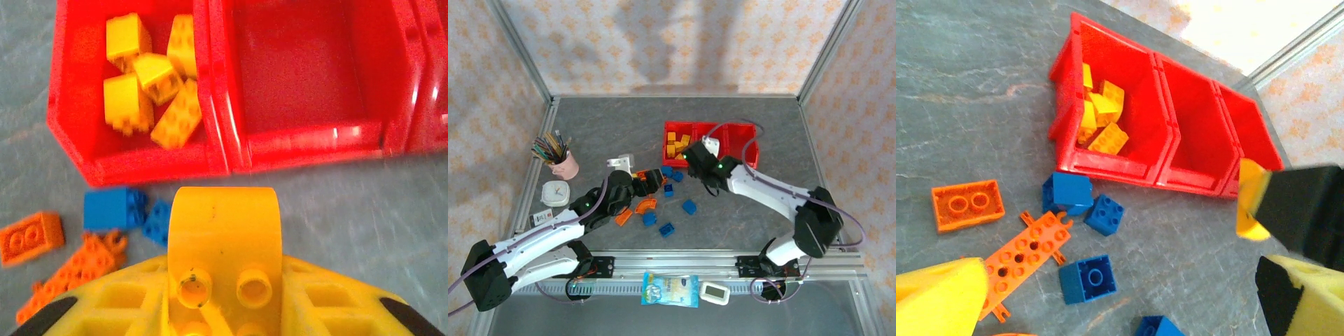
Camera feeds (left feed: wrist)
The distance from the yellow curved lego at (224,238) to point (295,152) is 0.132 metres.
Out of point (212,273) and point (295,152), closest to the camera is point (212,273).
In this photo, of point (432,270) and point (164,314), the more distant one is point (432,270).
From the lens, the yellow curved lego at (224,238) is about 0.077 metres away.
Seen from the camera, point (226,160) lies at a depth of 0.199 metres.
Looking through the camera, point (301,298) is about 0.064 metres away.
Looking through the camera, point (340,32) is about 0.242 metres away.
